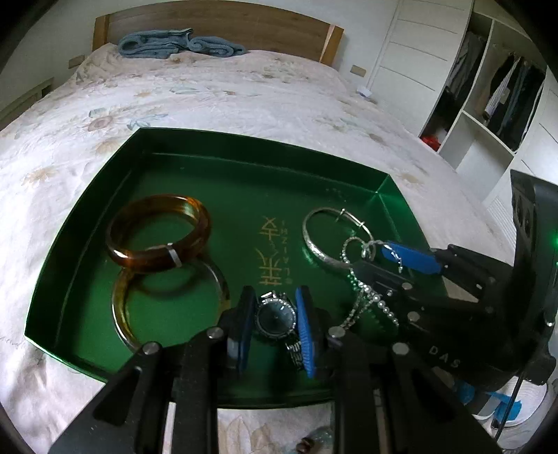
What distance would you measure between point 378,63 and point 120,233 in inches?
88.45

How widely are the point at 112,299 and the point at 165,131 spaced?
0.169 meters

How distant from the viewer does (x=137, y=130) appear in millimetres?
167

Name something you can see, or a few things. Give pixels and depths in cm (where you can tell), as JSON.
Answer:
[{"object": "green tray", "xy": [87, 223]}, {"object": "amber bangle", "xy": [157, 232]}, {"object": "watch", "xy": [275, 318], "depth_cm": 10.9}, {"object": "bed", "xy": [243, 97], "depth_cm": 39.9}]

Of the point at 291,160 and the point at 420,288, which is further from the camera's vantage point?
the point at 291,160

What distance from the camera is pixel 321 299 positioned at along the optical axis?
0.466ft

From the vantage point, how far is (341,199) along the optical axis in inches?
8.80

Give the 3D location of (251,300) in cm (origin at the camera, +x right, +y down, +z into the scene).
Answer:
(-1.2, 3.2, 10.1)

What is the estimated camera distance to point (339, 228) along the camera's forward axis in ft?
0.633

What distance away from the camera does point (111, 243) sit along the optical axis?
3.97 inches

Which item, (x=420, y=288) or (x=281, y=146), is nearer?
(x=420, y=288)

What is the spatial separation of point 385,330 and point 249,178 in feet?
0.598

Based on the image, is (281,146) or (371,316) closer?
(371,316)

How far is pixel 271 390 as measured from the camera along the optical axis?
96mm

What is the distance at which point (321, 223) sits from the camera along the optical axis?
7.52 inches

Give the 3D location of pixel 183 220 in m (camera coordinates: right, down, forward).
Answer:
(-0.071, -0.011, 0.154)

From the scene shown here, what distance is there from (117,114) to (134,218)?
0.297m

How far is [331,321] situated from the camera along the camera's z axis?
0.292ft
